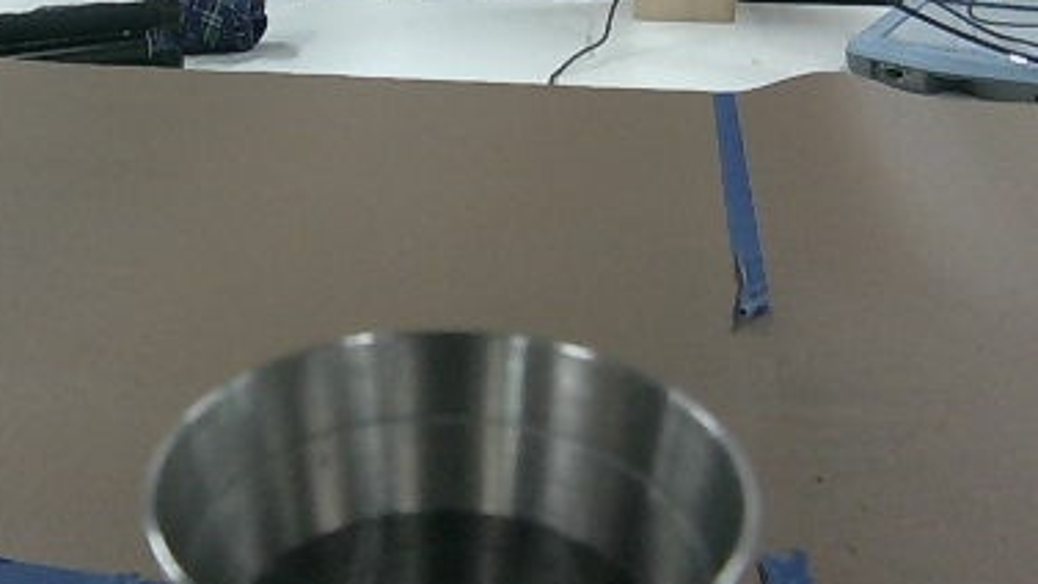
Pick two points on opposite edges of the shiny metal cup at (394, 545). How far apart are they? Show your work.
True span ~ 4.7 cm
Edges: (150, 545), (753, 545)
Span in pixels = 753 - 150 = 603 px
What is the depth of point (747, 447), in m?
0.317
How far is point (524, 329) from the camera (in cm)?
38.0
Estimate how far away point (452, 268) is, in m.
0.422
